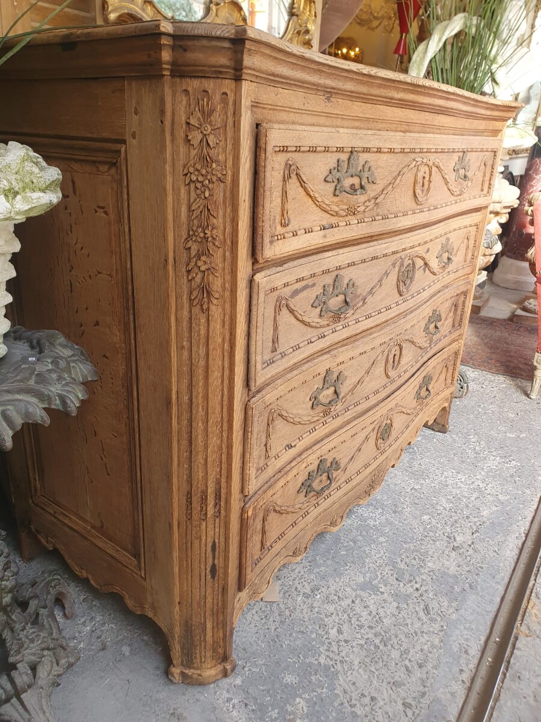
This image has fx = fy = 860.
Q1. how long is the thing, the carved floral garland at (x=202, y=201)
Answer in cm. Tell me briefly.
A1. close to 30 centimetres

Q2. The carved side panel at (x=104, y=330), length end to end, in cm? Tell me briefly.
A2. Approximately 69 centimetres.

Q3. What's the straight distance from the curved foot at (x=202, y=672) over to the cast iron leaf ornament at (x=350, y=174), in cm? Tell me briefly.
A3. Roughly 90 centimetres.

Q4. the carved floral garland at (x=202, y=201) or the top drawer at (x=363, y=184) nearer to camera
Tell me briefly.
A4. Going with the carved floral garland.

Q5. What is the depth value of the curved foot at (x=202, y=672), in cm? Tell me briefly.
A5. Estimated at 151 centimetres.

